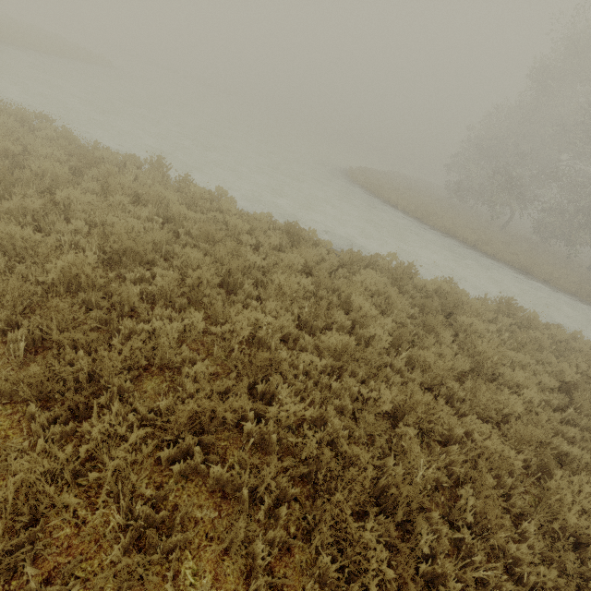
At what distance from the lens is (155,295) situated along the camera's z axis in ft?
16.2

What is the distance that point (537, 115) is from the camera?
2686 centimetres

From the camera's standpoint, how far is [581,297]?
17266 millimetres

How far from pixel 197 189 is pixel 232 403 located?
6749 mm

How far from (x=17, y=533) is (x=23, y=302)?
2.60 metres

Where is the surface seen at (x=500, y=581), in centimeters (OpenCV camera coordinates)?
(215, 300, 310)

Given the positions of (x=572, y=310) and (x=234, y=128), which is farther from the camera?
(x=234, y=128)

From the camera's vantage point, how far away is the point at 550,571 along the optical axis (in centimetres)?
318

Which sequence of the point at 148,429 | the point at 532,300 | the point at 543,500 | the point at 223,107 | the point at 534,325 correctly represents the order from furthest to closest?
1. the point at 223,107
2. the point at 532,300
3. the point at 534,325
4. the point at 543,500
5. the point at 148,429

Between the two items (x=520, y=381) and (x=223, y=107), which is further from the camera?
(x=223, y=107)

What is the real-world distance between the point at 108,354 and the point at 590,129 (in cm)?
2926

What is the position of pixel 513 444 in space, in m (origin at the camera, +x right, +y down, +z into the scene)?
(3.58, 2.44, 4.84)

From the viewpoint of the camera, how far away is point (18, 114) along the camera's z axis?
8773 millimetres

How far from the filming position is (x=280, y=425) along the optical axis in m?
3.71

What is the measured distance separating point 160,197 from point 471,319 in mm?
8367

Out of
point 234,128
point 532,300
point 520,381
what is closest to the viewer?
point 520,381

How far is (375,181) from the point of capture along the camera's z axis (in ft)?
78.8

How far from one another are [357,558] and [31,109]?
57.2ft

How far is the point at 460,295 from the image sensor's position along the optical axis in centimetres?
936

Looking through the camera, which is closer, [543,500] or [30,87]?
[543,500]

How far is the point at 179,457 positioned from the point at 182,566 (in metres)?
0.90
